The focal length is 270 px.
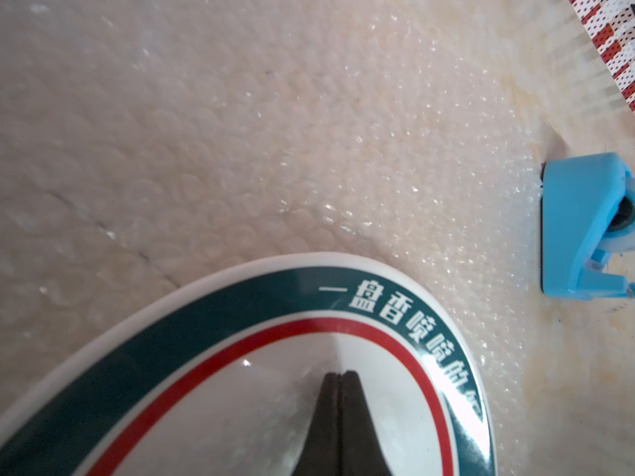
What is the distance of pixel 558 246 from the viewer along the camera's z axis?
0.573 ft

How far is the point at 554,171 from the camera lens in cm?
18.6

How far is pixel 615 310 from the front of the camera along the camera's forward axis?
24.0 cm

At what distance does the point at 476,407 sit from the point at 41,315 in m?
0.17

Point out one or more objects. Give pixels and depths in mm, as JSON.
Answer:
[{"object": "plate", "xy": [201, 329], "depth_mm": 76}, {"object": "bubble wrap", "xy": [241, 143], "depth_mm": 89}, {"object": "blue tape dispenser", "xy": [571, 227], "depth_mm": 172}]

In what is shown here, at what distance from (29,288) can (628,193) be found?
0.995 ft

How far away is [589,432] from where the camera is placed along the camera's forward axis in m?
0.20

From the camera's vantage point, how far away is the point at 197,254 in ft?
0.27

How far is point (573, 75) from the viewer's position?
22.5 centimetres

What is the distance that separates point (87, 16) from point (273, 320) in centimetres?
9.2

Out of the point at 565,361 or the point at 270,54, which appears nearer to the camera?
the point at 270,54

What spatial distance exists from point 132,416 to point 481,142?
19.0 centimetres

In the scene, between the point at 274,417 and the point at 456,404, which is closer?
the point at 274,417

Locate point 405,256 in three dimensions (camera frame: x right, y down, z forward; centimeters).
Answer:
(4.1, 0.8, 11.9)

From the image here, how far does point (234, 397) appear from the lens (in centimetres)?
8.1

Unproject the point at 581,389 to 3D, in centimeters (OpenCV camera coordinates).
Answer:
(20.9, 11.2, 19.6)

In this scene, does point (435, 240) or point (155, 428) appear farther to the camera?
point (435, 240)

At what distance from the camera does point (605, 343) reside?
225 mm
